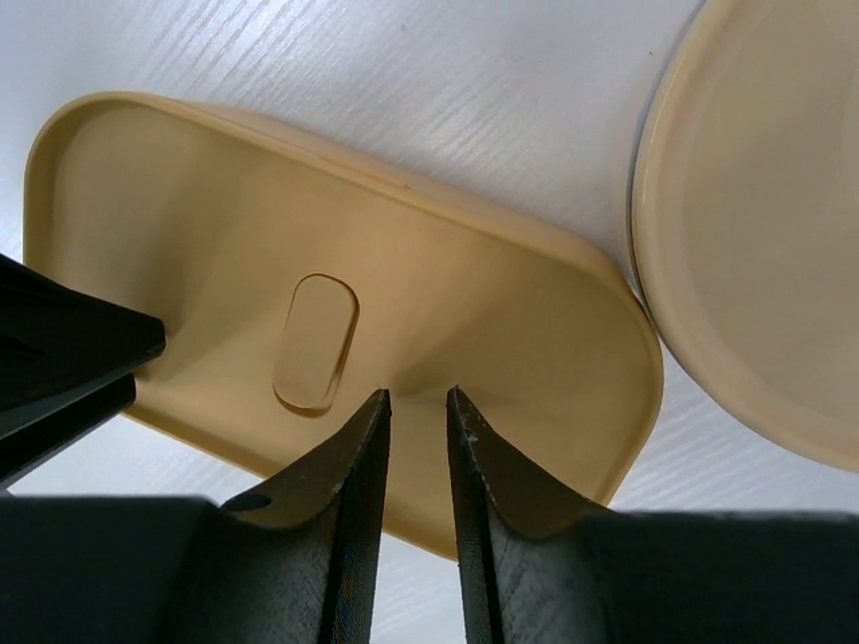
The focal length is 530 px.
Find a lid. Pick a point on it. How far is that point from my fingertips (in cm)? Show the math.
Where the fingertips would meet: at (416, 398), depth: about 14.9 cm
Lid: at (314, 275), depth: about 14.5 cm
Forward = object depth - fingertip depth = 14.5 - 14.9 = -0.4 cm
Right of the fingertips: about -2.8 cm
Down from the fingertips: about -3.4 cm
Straight-line distance = sqrt(forward^2 + right^2 + down^2) = sqrt((-0.4)^2 + (-2.8)^2 + (-3.4)^2) = 4.4 cm
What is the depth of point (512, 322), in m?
0.137
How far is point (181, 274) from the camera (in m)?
0.154
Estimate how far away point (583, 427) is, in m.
0.143
